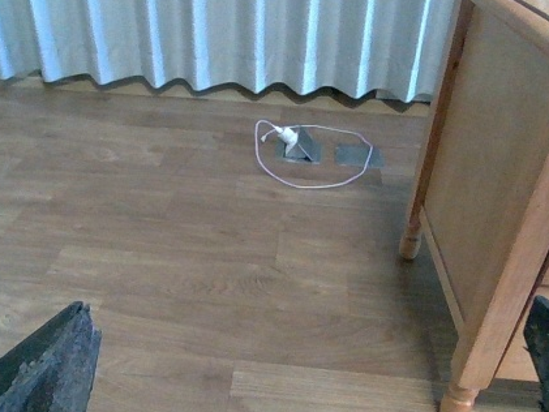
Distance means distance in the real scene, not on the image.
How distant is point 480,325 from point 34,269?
0.77 metres

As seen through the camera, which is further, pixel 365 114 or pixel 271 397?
pixel 365 114

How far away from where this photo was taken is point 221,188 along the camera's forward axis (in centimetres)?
123.3

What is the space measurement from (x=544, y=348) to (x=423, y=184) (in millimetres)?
872

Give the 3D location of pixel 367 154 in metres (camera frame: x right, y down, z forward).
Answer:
(0.250, -0.139, 1.430)

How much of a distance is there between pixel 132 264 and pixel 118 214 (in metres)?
0.17

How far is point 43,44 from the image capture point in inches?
63.80

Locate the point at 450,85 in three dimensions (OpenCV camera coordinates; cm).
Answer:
(26.6, -18.3, 80.2)

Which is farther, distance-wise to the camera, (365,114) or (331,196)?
(365,114)

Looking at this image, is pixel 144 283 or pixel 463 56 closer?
pixel 463 56

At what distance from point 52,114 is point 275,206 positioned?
0.81 metres

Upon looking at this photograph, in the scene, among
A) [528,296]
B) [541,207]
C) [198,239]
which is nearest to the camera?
[541,207]

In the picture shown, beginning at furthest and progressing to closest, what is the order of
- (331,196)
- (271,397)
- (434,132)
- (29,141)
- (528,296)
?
(29,141) > (331,196) > (434,132) > (271,397) > (528,296)

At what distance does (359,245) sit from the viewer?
106.9cm

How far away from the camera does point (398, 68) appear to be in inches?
66.13

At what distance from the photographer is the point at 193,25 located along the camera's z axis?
158.7cm

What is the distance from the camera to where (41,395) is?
7.5 cm

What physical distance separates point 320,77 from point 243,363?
3.778 ft

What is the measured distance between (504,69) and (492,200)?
14.5 centimetres

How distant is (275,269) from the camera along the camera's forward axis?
0.99m

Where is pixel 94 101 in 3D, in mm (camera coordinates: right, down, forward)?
(-575, -335, 1645)

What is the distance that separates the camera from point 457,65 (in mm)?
779

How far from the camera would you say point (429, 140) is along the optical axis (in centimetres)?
88.1
